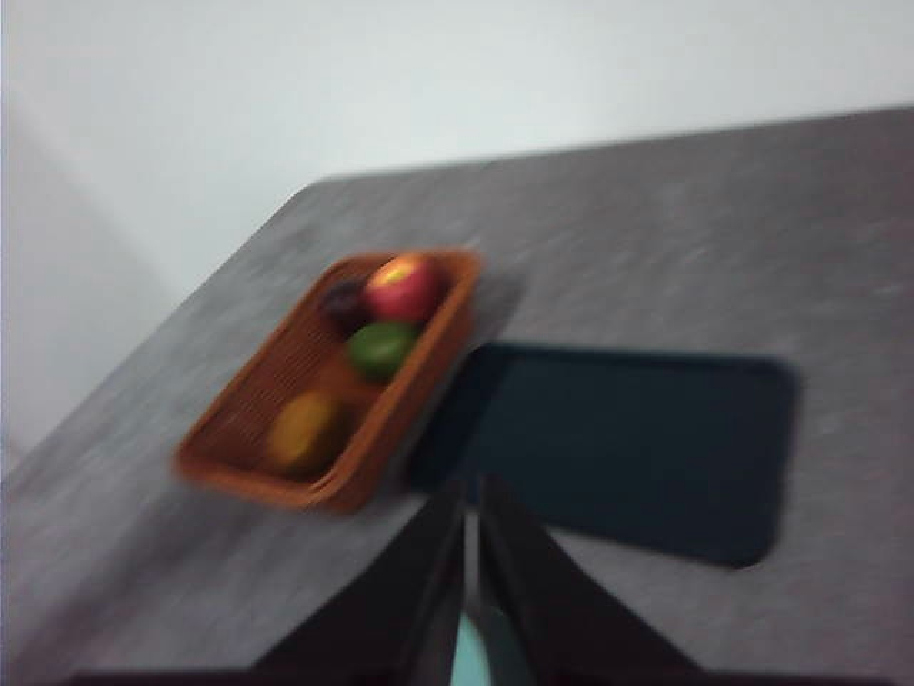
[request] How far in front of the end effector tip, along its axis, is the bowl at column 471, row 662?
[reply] 156 mm
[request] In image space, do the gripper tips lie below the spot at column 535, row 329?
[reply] yes
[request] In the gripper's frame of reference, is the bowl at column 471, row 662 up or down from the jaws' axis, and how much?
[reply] down by 213 mm
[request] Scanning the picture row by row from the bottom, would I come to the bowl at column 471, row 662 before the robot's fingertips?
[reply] yes
